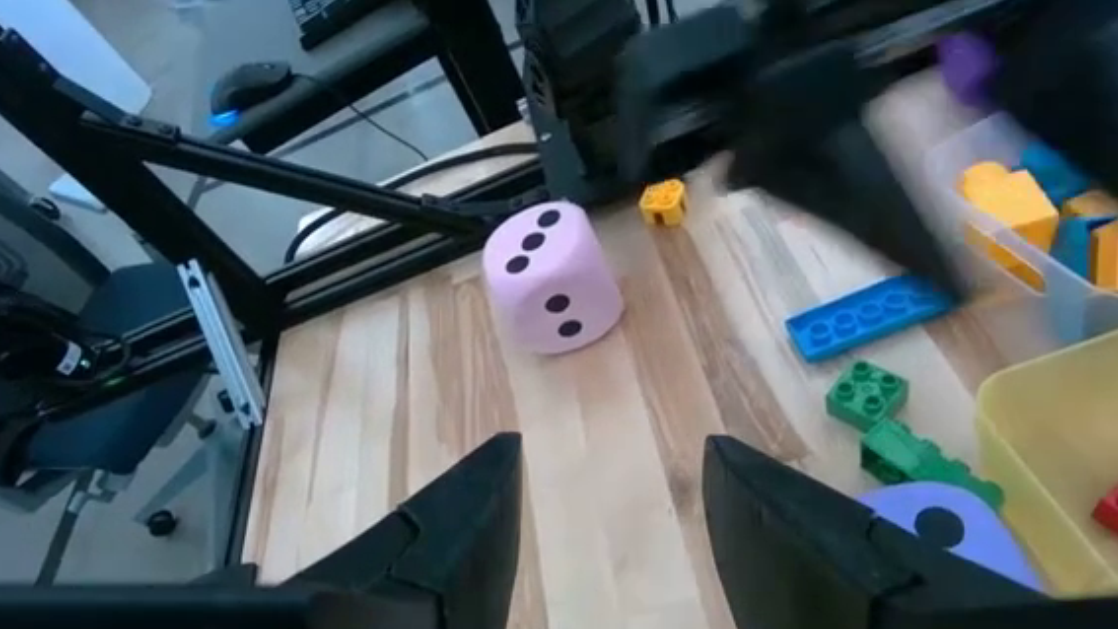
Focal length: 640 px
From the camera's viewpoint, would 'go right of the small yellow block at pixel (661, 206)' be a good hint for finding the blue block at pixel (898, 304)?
yes

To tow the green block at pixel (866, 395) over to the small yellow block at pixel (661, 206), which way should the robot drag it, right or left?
left

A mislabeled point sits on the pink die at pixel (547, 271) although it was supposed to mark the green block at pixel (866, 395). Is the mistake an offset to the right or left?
left

